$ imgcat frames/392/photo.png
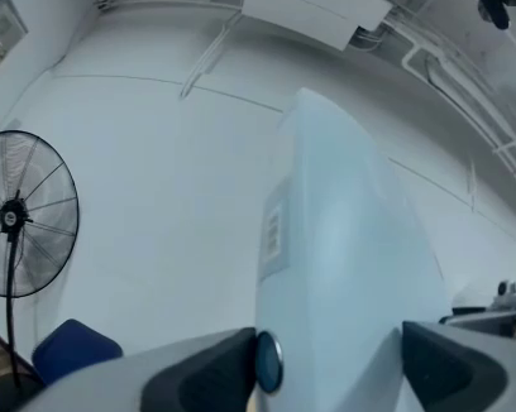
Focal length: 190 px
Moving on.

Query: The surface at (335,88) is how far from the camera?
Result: approximately 4.3 ft
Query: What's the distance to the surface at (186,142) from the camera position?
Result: approximately 3.6 ft
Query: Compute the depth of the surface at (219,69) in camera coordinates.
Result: approximately 4.3 ft
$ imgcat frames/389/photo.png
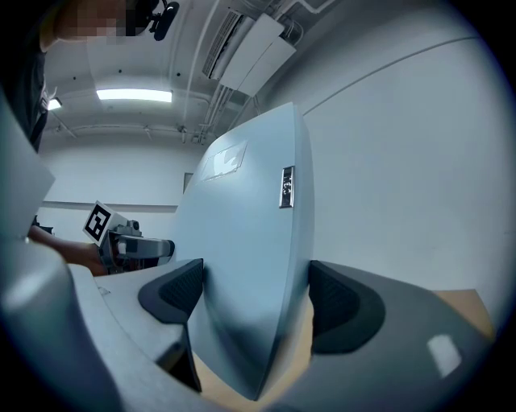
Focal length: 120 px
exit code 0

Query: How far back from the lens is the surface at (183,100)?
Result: approximately 5.2 ft
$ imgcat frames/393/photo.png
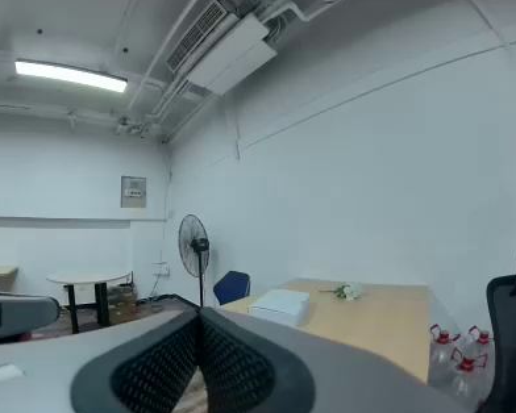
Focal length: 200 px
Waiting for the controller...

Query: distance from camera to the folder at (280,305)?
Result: approximately 3.1 ft
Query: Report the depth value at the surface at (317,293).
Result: approximately 4.1 ft
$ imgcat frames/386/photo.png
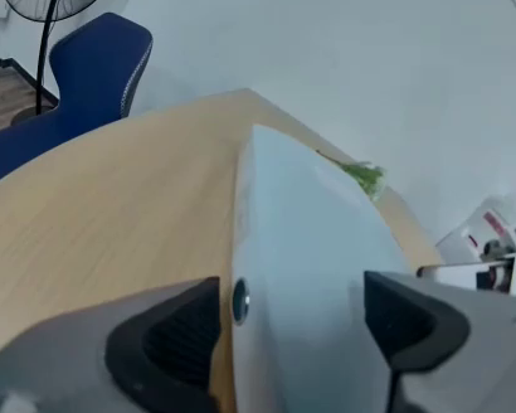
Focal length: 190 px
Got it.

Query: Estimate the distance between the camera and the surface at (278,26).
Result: approximately 1.8 ft
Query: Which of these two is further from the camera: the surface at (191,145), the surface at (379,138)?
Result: the surface at (379,138)
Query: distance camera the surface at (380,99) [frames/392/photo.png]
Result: approximately 4.4 ft
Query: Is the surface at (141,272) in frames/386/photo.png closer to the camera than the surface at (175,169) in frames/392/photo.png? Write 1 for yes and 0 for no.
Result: 1
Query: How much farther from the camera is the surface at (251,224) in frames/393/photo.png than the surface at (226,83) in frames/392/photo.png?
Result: 2.9 ft
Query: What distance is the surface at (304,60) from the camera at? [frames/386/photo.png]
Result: approximately 2.0 ft
